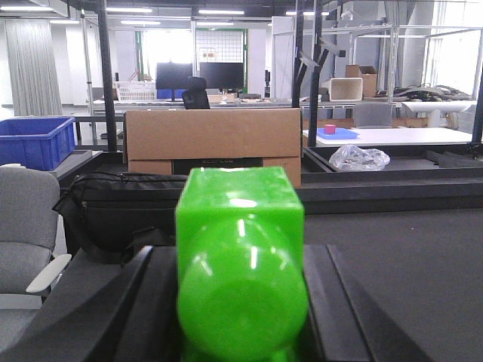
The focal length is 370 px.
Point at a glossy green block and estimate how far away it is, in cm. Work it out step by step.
Position in the image: (240, 250)
Edge pixels: (177, 265), (303, 264)
Apparent span = sqrt((303 - 177)**2 + (265 - 264)**2) = 126 px
Real span ~ 2.8 cm
Depth = focal length * real span / apparent span = 370 * 2.8 / 126 = 8.2 cm
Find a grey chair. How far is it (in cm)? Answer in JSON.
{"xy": [26, 227], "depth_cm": 113.2}
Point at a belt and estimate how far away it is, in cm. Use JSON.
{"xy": [423, 257], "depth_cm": 77.8}
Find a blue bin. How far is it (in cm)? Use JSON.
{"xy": [34, 139], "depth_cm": 138.8}
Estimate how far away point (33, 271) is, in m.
1.107
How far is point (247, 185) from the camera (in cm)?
10.0
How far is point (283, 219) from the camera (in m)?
0.087
